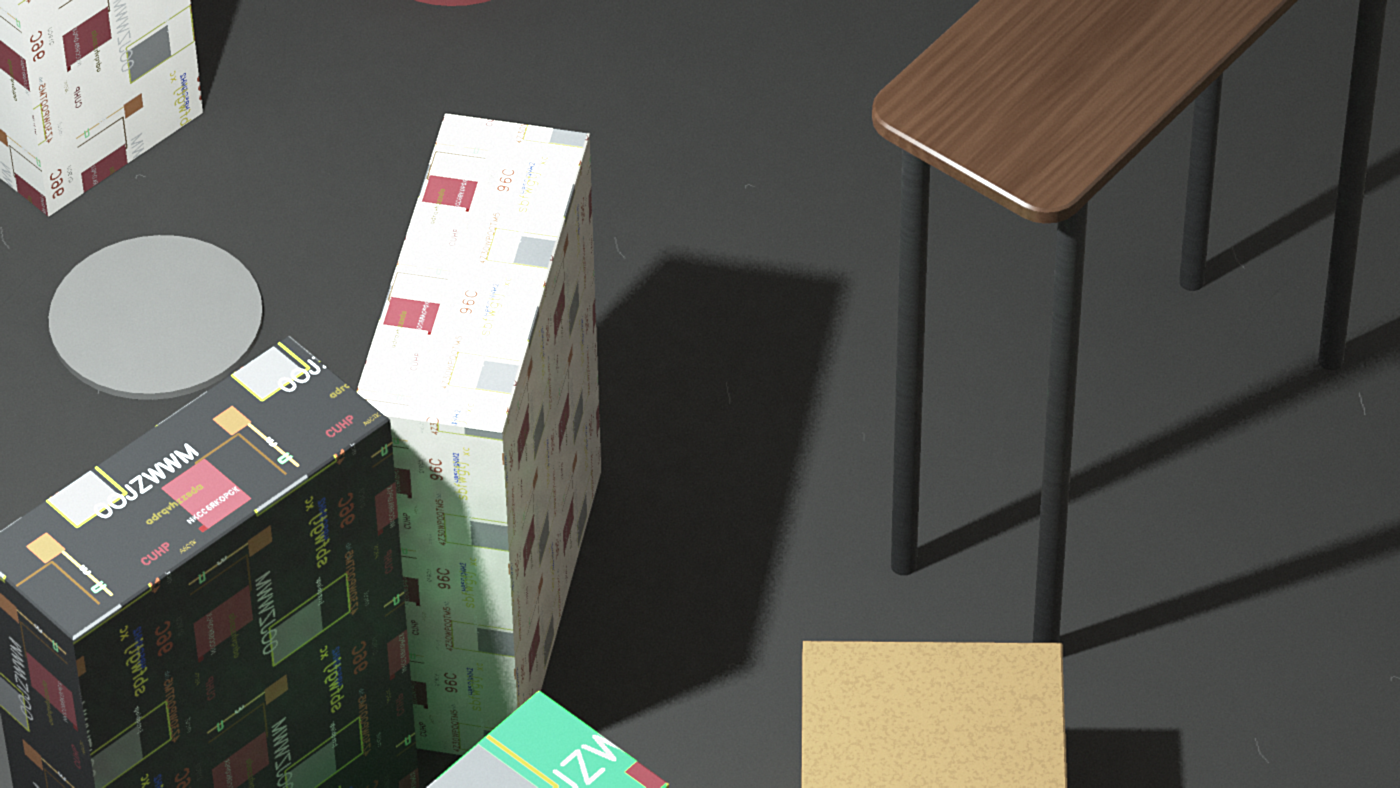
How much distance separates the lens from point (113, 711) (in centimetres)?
197.6

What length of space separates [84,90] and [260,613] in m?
0.407

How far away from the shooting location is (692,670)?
7.233ft

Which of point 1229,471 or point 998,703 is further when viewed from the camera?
point 1229,471

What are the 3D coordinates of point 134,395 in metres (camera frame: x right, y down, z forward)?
(-0.239, 0.001, 2.302)

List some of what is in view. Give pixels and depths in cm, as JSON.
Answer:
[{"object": "box", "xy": [490, 415], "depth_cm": 202.4}]

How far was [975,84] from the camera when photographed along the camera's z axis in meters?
2.026

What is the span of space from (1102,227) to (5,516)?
49.1 centimetres

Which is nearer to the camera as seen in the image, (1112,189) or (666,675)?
(666,675)

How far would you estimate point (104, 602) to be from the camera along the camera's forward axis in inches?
76.43

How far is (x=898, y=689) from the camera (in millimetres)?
2103

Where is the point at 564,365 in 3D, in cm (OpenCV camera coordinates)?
(-5.3, -1.1, 214.1)

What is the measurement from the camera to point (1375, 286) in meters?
2.340

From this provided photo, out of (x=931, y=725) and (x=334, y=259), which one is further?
(x=334, y=259)

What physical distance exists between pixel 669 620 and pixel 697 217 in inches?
8.88

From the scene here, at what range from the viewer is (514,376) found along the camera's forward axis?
2037 mm

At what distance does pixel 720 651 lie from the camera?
2211 millimetres

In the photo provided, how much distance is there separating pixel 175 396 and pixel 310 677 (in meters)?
0.276
